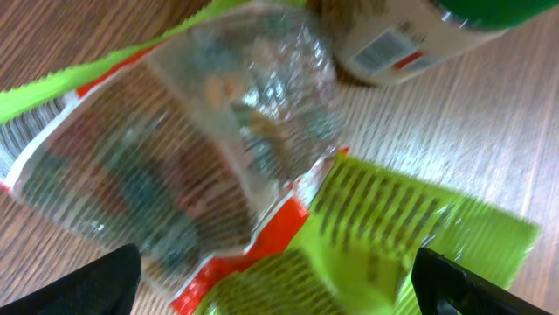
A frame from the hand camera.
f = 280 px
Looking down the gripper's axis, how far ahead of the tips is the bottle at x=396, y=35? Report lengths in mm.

About 51 millimeters along the axis.

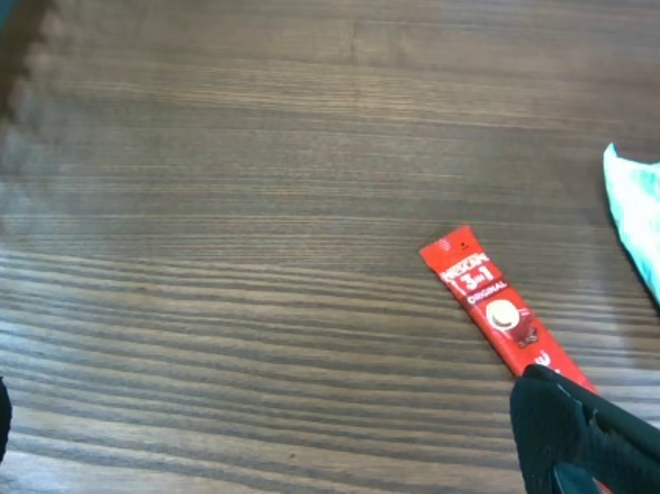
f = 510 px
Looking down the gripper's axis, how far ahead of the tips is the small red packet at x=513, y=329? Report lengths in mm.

About 140 millimeters along the axis.

